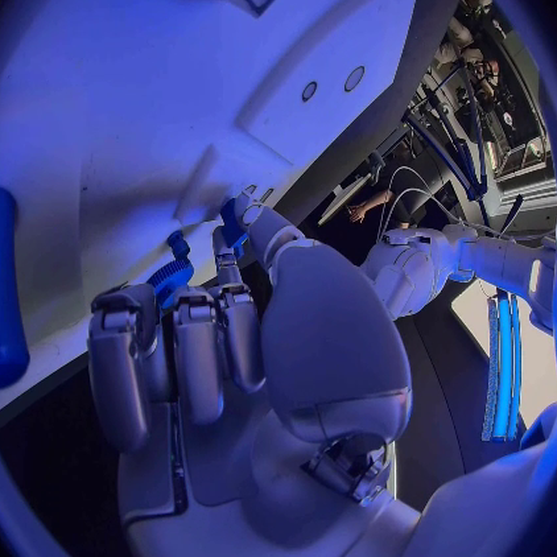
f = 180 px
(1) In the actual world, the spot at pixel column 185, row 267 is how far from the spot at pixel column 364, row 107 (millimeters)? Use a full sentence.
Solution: The distance from the spot at pixel column 185, row 267 to the spot at pixel column 364, row 107 is 246 mm.
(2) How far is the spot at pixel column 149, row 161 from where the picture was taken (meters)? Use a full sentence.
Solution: From where the picture was taken, the spot at pixel column 149, row 161 is about 0.060 m away.
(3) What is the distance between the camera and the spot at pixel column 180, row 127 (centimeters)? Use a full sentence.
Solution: The distance between the lens and the spot at pixel column 180, row 127 is 6.0 cm.
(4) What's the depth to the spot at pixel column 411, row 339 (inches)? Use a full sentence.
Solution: In this image, the depth of the spot at pixel column 411, row 339 is roughly 72.4 in.
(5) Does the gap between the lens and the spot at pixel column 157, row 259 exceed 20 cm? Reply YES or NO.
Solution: NO
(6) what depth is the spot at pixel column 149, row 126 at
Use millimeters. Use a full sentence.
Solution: From the lens, the spot at pixel column 149, row 126 is about 48 mm away.
